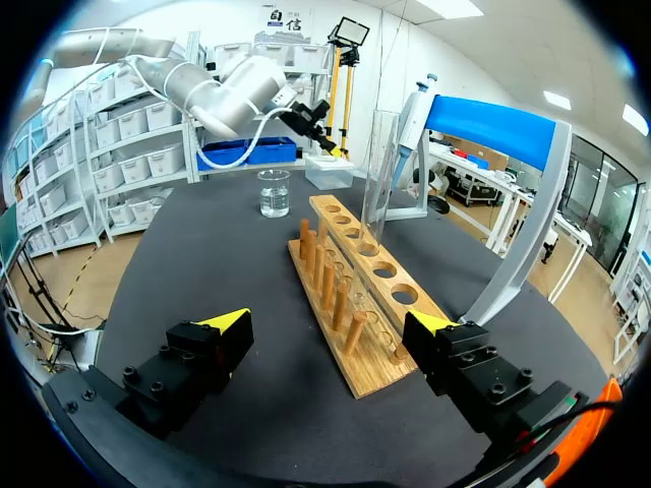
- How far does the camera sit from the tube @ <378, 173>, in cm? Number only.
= 15.2
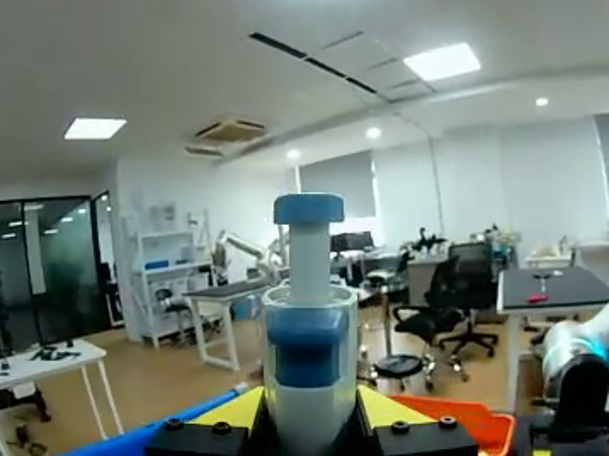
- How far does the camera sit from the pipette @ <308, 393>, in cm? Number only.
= 7.9
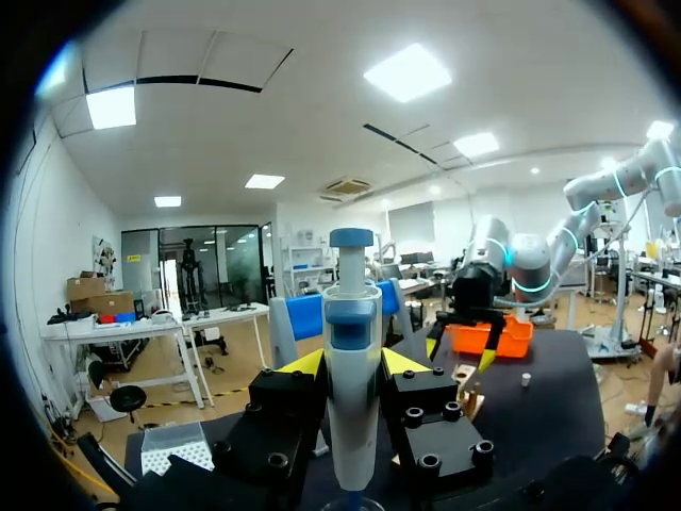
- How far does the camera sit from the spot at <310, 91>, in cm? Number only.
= 157.2
